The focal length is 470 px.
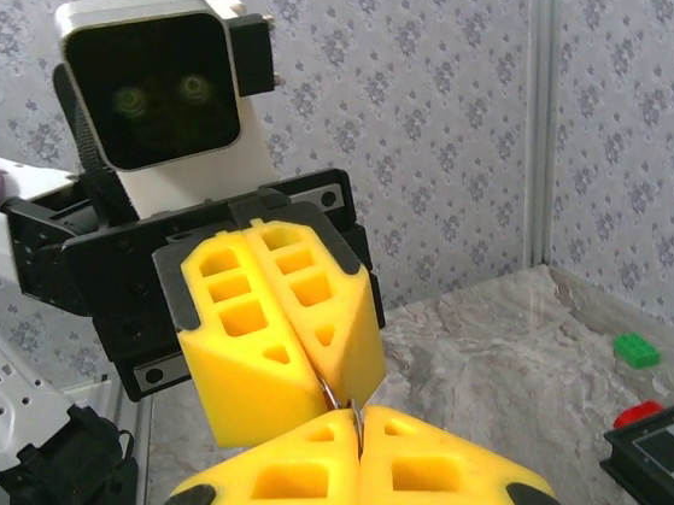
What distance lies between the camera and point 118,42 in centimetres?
12.4

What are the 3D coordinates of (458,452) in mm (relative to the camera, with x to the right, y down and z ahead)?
(19, 31, 71)

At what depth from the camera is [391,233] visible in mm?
818

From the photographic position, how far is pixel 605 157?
72.3 centimetres

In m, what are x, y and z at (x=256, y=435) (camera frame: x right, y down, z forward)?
(-0.019, 0.043, 0.111)

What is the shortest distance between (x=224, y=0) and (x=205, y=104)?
0.035 metres

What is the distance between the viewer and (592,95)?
718mm

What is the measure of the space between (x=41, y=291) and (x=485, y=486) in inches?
10.91

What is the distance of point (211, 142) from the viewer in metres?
0.152

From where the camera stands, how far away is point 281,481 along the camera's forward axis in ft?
0.240

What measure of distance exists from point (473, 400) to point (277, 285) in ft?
1.714

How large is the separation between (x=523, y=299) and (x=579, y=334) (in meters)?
0.119

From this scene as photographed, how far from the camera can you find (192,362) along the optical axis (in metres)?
0.110

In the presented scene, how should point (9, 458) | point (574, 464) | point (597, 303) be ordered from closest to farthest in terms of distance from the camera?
point (9, 458) → point (574, 464) → point (597, 303)

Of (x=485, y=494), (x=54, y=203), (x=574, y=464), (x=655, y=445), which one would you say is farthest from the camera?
(x=574, y=464)

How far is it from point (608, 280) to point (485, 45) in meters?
0.442

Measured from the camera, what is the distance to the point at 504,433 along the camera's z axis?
52.3 cm

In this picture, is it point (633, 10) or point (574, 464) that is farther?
point (633, 10)

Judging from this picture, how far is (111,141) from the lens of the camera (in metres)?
0.138

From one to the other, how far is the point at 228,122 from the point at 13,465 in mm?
387

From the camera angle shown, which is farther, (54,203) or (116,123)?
(54,203)

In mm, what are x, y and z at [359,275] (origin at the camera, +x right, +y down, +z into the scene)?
(6, 6, 125)

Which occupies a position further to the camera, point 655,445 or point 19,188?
point 655,445
